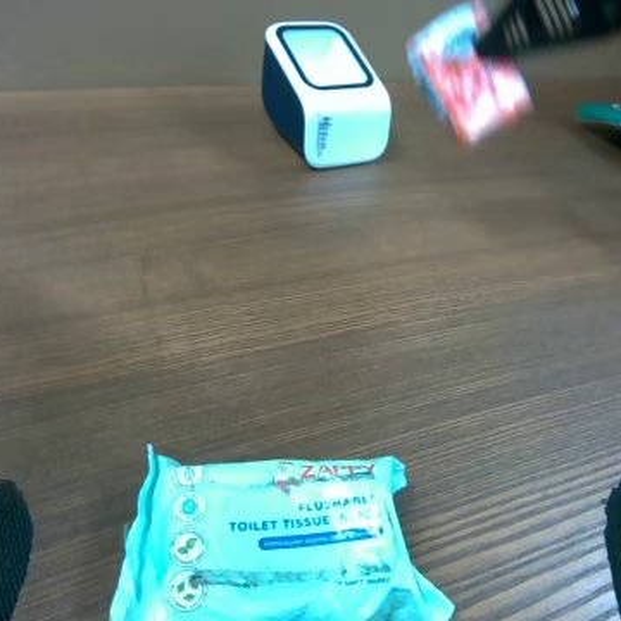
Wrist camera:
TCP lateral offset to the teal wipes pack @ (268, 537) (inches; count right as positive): -0.8
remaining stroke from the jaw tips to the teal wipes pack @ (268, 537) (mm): 87
